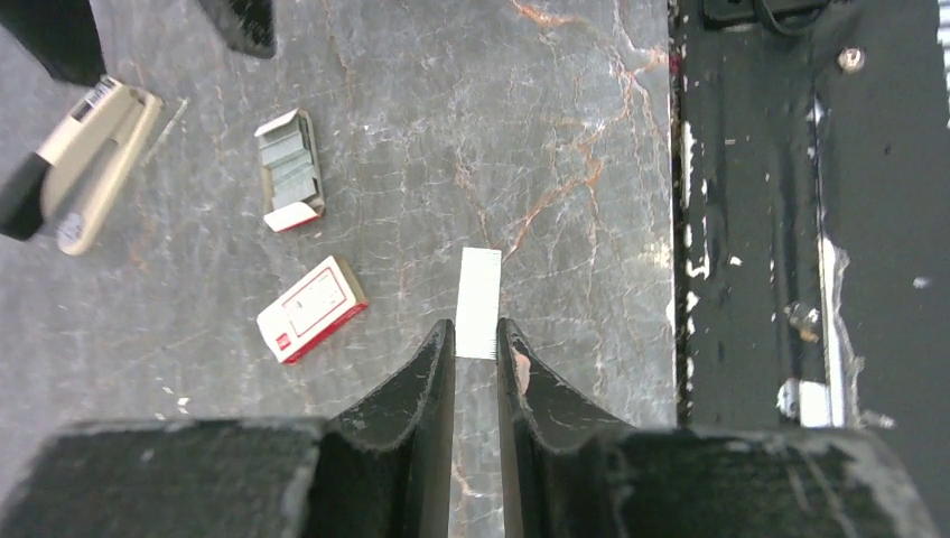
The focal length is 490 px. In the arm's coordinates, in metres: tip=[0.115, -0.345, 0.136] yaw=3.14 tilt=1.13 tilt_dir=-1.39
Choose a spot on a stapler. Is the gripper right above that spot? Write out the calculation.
Stapler: at (50, 195)
Going straight down, the gripper lands at: (476, 330)
Error right in the picture ≈ -0.378 m
Error up in the picture ≈ 0.123 m
Picture right, in the arm's axes = (cos(yaw), sin(yaw)) = (cos(3.14), sin(3.14)) = (-1.000, 0.002)
Picture up, in the arm's axes = (-sin(yaw), cos(yaw)) = (-0.002, -1.000)
Move = error right × picture right + error up × picture up = -0.378 × (-1.000, 0.002) + 0.123 × (-0.002, -1.000) = (0.378, -0.124) m
Target = tip + move = (0.115, -0.345) + (0.378, -0.124) = (0.493, -0.469) m
Distance to move = √(0.378² + (-0.124)²) = 0.398 m
Lined up (within 0.02 m)? 0.398 ≥ 0.02, so no
